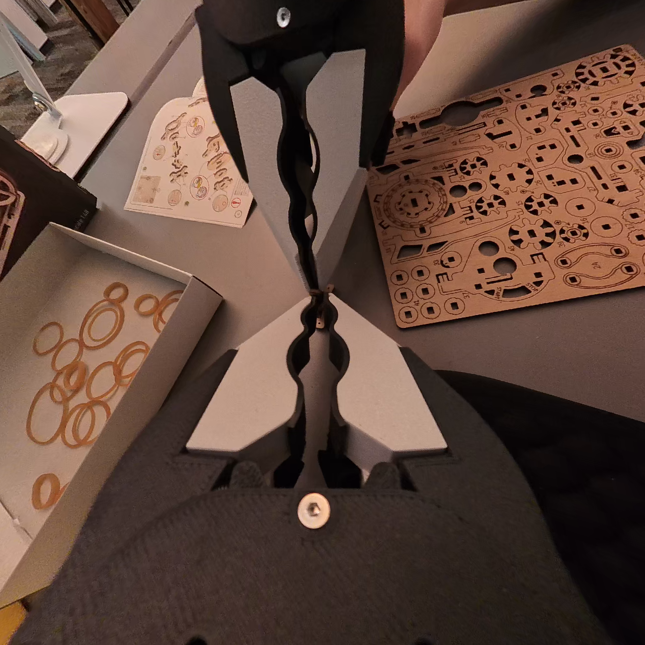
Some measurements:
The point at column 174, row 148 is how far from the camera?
Depth: 25.1 cm.

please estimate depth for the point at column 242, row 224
Estimated at 21.3 cm.

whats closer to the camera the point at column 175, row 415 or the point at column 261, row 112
It looks like the point at column 175, row 415 is nearer.

